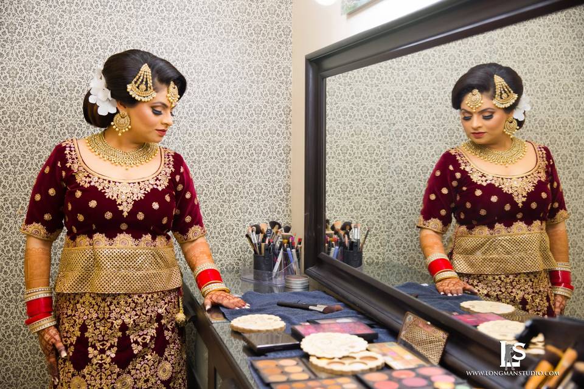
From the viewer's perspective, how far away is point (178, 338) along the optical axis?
5.12 feet

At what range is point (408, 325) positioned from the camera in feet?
3.85

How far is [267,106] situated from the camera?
7.06ft

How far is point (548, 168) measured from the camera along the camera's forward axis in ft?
3.14

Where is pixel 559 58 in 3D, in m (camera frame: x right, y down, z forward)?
(0.47, -0.24, 0.91)

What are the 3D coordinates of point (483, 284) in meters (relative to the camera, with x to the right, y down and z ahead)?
(0.41, 0.19, 1.11)

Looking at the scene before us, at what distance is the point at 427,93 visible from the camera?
4.20 ft

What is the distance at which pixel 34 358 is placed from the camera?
1911mm

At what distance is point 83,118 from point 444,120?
4.36 ft

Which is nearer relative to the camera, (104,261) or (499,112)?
(499,112)

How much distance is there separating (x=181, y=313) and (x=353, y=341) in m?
0.62

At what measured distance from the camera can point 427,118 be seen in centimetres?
128

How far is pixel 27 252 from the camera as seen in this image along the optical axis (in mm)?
1444

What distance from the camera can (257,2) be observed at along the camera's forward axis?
2115 mm

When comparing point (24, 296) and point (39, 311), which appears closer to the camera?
point (39, 311)

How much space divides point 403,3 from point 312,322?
0.88 metres

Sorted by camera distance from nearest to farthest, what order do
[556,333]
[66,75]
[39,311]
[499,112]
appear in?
1. [556,333]
2. [499,112]
3. [39,311]
4. [66,75]

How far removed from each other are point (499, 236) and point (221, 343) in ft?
2.22

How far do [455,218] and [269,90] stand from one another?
3.85ft

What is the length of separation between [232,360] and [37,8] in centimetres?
147

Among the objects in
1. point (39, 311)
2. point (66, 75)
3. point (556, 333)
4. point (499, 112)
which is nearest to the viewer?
point (556, 333)

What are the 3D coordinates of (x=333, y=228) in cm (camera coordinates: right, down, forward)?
(15, 12, 180)

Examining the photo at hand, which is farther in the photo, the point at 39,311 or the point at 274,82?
the point at 274,82
